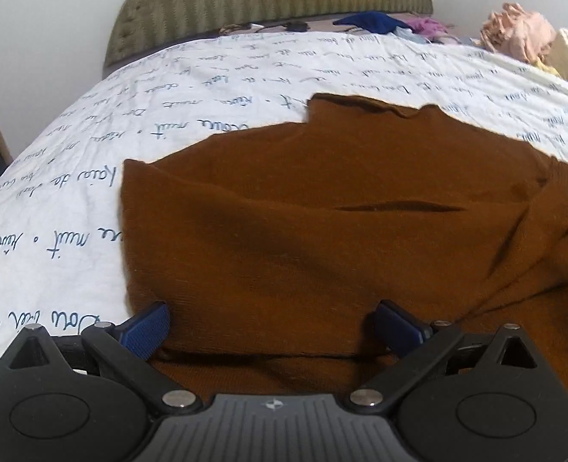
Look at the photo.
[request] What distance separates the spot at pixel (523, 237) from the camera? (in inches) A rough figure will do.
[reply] 7
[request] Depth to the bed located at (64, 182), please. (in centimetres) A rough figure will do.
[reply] 23
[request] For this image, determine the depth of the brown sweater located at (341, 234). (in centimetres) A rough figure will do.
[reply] 17
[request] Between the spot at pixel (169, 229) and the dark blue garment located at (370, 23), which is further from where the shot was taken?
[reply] dark blue garment located at (370, 23)
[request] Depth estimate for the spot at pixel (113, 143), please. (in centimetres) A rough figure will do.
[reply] 27
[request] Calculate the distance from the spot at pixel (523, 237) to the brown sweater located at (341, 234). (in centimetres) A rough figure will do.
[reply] 13
